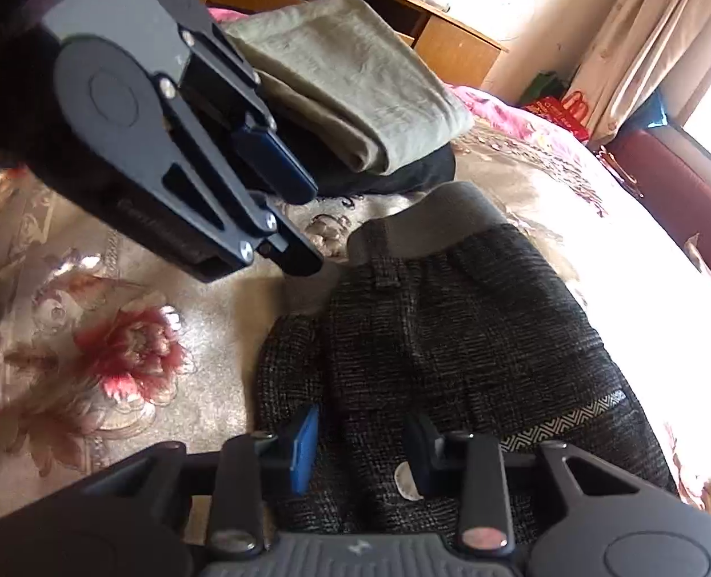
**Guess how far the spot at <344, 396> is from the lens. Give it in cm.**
16.7 cm

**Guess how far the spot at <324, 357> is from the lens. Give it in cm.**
18.1 cm

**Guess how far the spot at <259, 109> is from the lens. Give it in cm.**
17.1 cm

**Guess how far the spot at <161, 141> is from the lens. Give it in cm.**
10.2 cm

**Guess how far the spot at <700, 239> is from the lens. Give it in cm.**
153.1 cm

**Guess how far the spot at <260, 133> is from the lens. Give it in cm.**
17.7 cm

